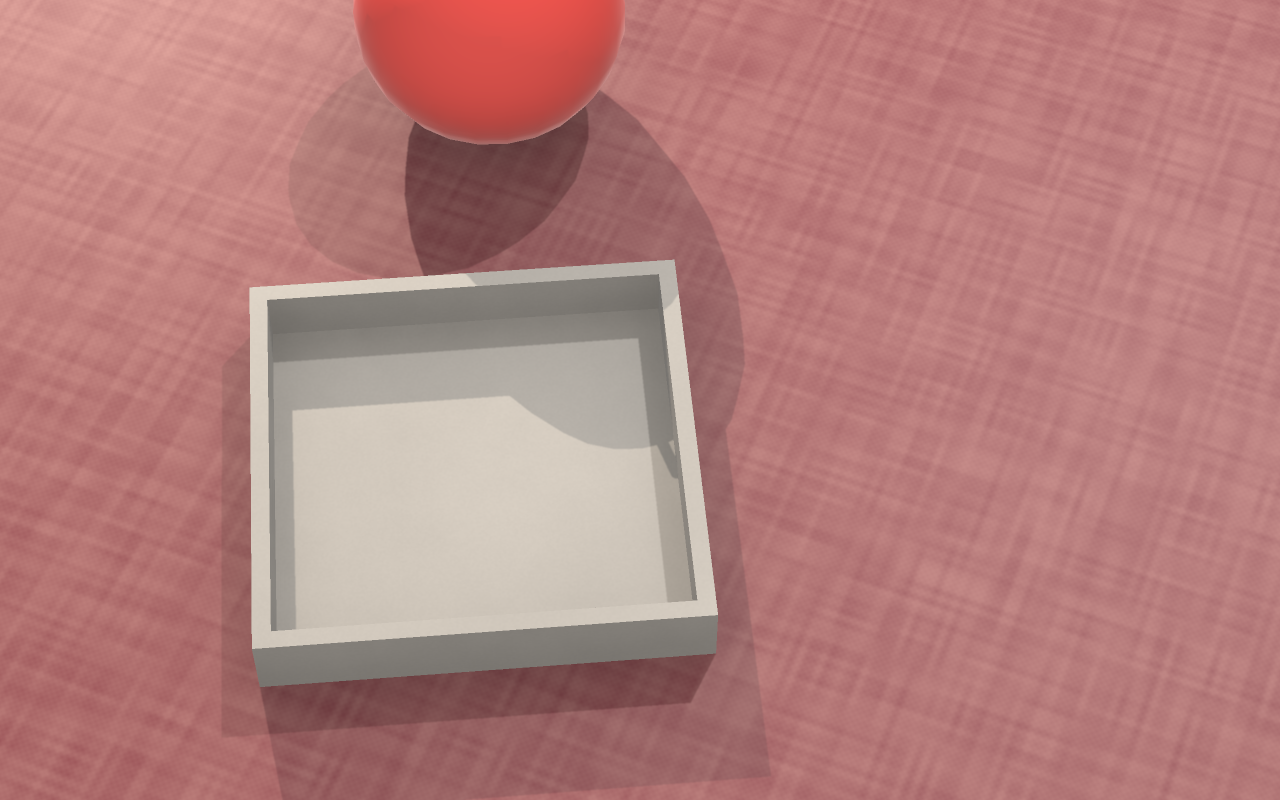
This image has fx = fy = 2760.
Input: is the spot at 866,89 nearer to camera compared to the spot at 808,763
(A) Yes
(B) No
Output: B
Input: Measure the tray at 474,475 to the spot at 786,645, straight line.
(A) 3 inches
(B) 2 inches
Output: A
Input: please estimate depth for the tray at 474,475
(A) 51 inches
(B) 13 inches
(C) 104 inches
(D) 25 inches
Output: D
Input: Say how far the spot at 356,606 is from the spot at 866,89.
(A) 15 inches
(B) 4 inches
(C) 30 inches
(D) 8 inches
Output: D
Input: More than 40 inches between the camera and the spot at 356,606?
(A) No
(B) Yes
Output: A
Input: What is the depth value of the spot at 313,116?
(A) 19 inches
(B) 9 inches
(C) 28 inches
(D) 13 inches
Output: C
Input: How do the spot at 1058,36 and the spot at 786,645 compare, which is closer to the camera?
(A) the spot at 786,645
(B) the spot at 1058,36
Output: A
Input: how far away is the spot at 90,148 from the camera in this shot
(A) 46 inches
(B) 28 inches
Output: B
